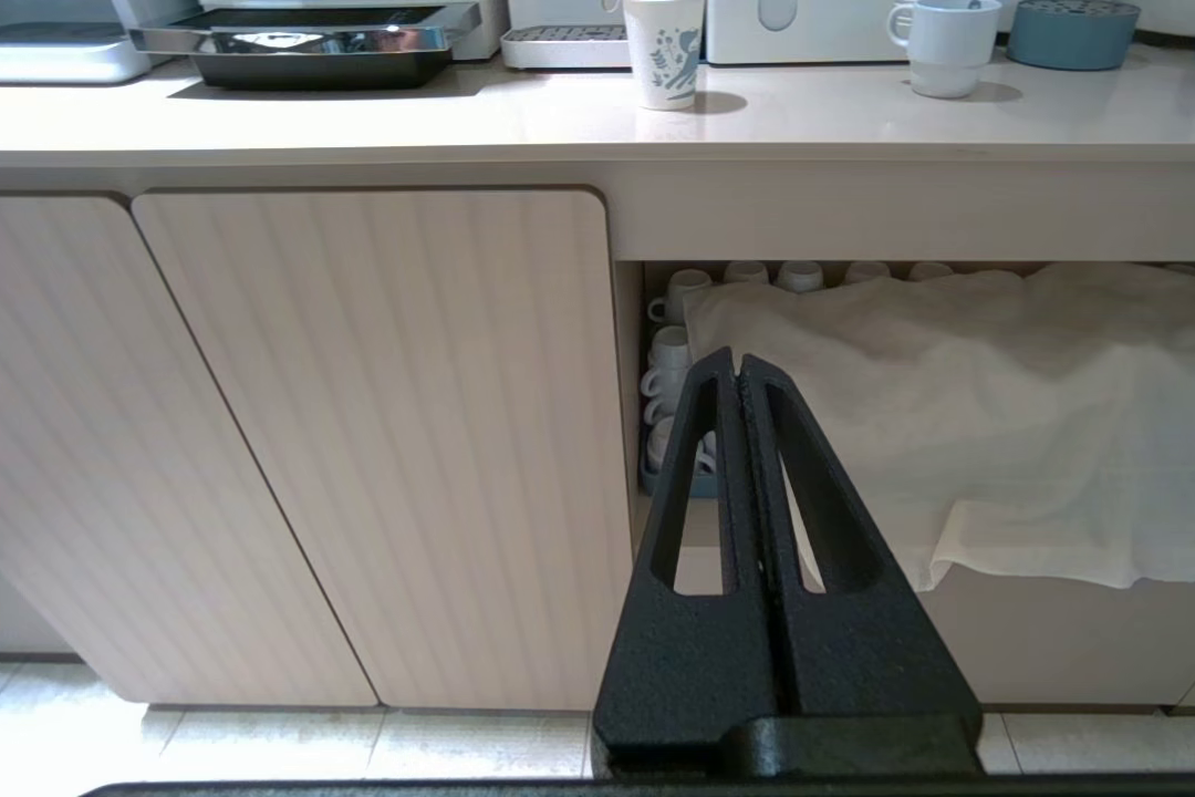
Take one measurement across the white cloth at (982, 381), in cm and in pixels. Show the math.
Physical size ≈ 38.4 cm
Endpoints: (976, 273), (995, 574)
Apparent size = √((995 − 976)² + (574 − 273)²) = 302 px
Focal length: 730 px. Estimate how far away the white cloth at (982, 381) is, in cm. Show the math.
Depth = focal length × physical size ÷ apparent size = 730 × 38.4 ÷ 302 = 92.8 cm
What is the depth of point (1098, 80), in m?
0.72
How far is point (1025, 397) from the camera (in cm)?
85.0
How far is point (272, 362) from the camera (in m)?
0.71
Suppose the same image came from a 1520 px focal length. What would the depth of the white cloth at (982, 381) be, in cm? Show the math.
Depth = focal length × physical size ÷ apparent size = 1520 × 38.4 ÷ 302 = 193.3 cm
